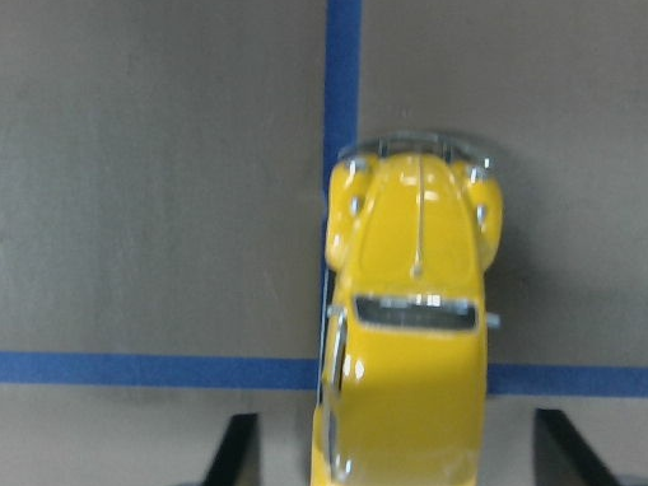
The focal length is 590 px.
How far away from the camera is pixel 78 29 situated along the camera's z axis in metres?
0.174

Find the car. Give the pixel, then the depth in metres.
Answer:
(409,344), 0.140 metres

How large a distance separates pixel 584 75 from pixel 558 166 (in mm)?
28

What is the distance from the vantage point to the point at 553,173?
0.177 m

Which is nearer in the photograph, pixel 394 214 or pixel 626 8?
pixel 394 214

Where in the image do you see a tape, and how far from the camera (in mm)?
(345,37), 173 mm

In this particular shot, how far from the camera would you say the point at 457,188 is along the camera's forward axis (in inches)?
5.84

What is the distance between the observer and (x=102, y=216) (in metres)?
0.180

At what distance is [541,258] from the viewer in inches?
7.08

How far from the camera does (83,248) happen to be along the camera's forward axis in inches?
7.12

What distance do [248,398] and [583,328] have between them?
107 mm

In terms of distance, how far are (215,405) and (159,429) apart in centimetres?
1.9

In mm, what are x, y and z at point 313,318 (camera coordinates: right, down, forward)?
(-3, 23, 183)

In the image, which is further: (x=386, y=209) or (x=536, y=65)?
(x=536, y=65)

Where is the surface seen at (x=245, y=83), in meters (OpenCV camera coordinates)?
(-0.023, -0.047, 0.175)

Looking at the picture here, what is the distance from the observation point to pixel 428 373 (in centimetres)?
14.0

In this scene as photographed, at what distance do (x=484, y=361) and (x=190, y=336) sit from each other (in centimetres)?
9.0

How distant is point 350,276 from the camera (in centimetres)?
14.6
